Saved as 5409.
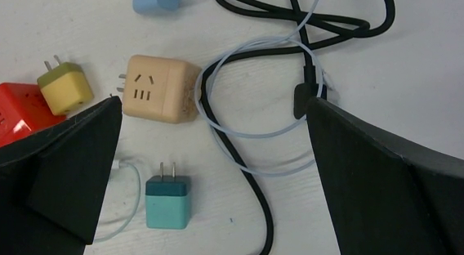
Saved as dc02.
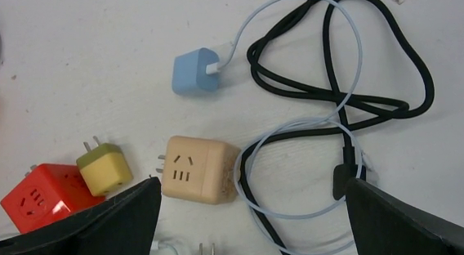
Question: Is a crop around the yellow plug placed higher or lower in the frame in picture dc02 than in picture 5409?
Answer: Lower

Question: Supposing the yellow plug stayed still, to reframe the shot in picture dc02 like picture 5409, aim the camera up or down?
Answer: Down

